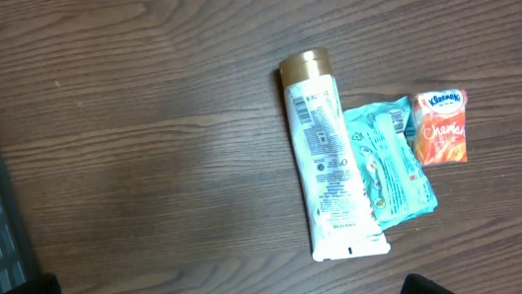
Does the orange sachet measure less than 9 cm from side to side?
yes
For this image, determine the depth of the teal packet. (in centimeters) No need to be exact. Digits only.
32
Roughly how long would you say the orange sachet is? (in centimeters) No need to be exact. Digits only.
7
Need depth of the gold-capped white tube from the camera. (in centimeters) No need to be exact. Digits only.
31
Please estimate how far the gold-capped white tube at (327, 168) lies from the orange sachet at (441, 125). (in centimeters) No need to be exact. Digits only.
12
